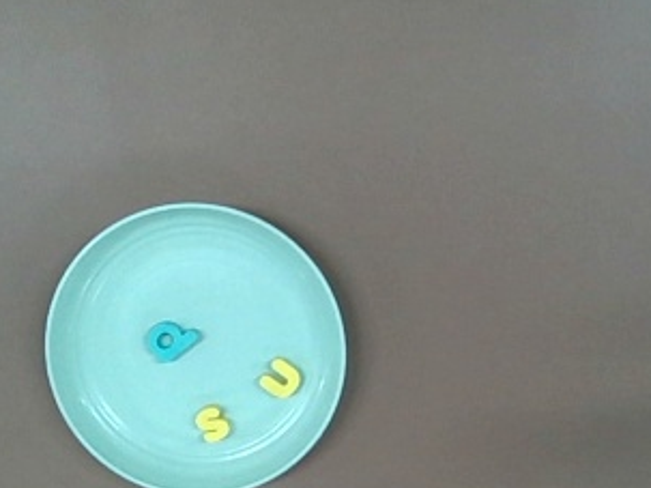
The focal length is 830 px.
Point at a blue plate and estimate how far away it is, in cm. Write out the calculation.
Location: (196, 338)
Endpoints: (46, 350), (344, 350)
Span in pixels = 344 - 46 = 298 px
Actual span: about 19.9 cm
Depth = focal length * actual span / span in pixels = 830 * 19.9 / 298 = 55.4 cm
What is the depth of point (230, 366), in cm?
57.0
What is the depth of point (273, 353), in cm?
56.7
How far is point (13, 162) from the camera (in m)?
0.554
